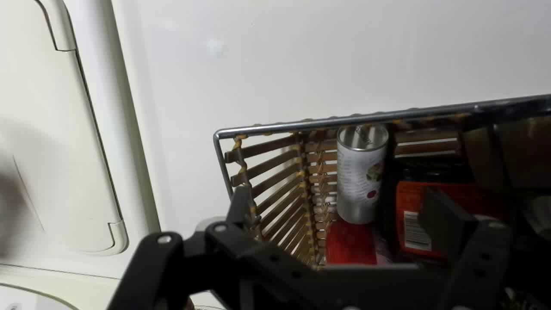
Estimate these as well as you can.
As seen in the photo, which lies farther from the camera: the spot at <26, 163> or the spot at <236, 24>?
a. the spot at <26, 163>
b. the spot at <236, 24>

a

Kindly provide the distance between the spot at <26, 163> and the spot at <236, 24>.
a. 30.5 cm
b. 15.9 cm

a

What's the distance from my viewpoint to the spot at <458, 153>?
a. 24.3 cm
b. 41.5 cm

a

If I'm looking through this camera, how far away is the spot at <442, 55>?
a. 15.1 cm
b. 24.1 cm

b

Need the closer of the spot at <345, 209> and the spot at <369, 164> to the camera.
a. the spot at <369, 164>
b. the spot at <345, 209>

a

